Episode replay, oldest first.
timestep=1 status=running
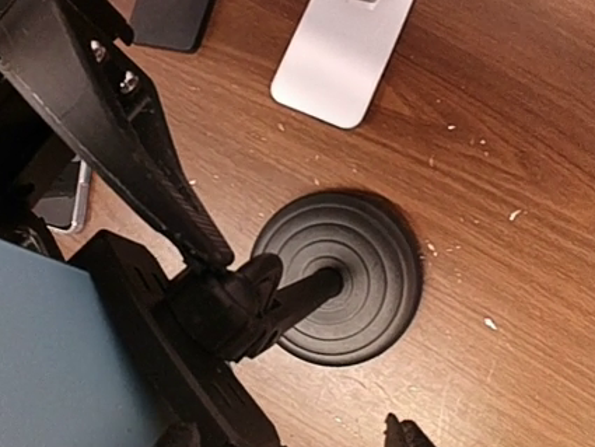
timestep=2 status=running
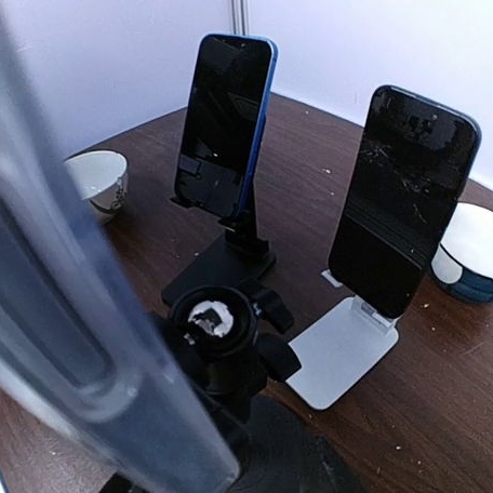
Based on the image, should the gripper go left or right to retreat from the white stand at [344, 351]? left
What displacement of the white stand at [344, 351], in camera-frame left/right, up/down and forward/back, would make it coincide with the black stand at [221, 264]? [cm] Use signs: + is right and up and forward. [-10.8, +7.5, +8.3]
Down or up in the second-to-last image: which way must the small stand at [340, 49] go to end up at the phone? down
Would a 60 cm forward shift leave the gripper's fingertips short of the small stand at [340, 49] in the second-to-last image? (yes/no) No
